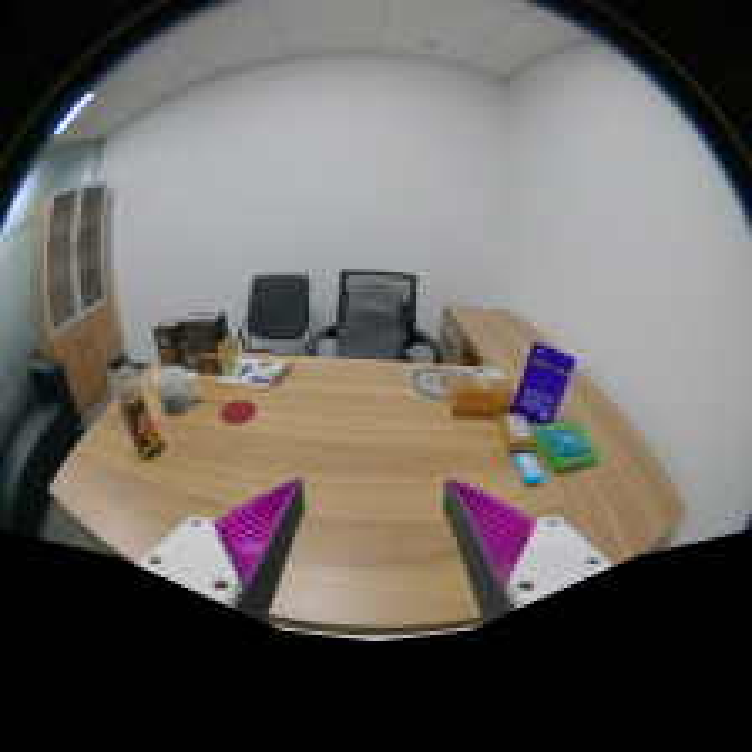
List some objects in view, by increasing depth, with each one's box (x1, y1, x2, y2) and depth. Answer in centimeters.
blue and white box: [514, 453, 544, 487]; 52.0 cm
white mug: [154, 366, 198, 416]; 56.3 cm
small tan packet: [497, 413, 537, 453]; 58.4 cm
green packet: [530, 423, 598, 473]; 58.5 cm
red round coaster: [222, 400, 255, 423]; 63.4 cm
purple box: [510, 342, 574, 423]; 64.8 cm
orange-brown box: [446, 376, 514, 420]; 66.1 cm
dark brown box: [181, 312, 228, 342]; 69.4 cm
dark brown box: [154, 316, 181, 366]; 70.3 cm
dark brown box: [181, 336, 235, 376]; 73.3 cm
magazine: [222, 359, 289, 386]; 79.3 cm
black office chair: [309, 269, 443, 363]; 142.4 cm
black office chair: [238, 275, 312, 352]; 165.9 cm

